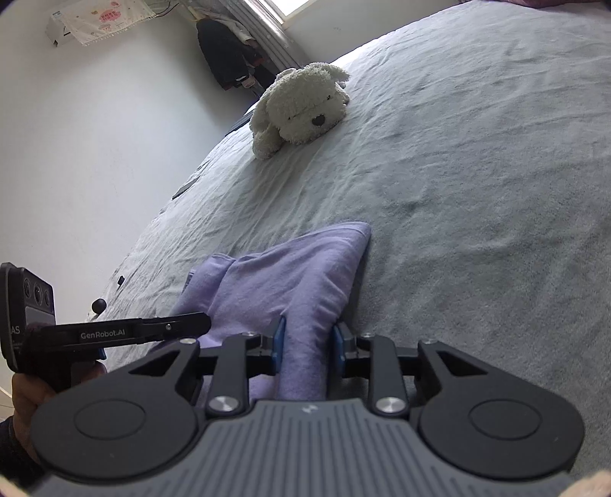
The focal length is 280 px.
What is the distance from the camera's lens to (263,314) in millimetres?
165

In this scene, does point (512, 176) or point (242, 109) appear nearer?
point (512, 176)

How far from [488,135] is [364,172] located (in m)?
0.12

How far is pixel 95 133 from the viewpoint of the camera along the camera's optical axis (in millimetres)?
1375

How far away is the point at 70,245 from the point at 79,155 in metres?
0.58

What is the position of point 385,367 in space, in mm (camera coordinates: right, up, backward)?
(22, -32, -74)

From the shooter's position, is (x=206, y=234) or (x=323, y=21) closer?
(x=206, y=234)

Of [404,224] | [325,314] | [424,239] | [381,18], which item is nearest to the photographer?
[325,314]

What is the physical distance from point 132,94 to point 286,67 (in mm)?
1305

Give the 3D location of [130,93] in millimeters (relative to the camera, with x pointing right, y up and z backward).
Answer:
(-1295, 1179, -1543)

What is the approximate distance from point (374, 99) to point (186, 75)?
2243mm

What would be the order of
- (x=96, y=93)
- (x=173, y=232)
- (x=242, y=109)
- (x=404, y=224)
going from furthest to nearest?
(x=242, y=109) → (x=96, y=93) → (x=173, y=232) → (x=404, y=224)

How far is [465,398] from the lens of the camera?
53mm

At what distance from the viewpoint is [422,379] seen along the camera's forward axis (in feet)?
0.25

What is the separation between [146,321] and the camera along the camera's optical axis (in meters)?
0.18

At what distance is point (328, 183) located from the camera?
285 millimetres

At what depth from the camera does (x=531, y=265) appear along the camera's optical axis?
104 millimetres

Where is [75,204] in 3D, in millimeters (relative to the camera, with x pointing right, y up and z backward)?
(-1420, 304, -1295)

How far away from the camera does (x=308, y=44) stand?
6.480 feet

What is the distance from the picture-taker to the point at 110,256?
1463 mm

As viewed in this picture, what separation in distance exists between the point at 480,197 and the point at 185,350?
17.5cm

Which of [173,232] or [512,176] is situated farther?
[173,232]

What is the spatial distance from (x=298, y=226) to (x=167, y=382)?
0.21m
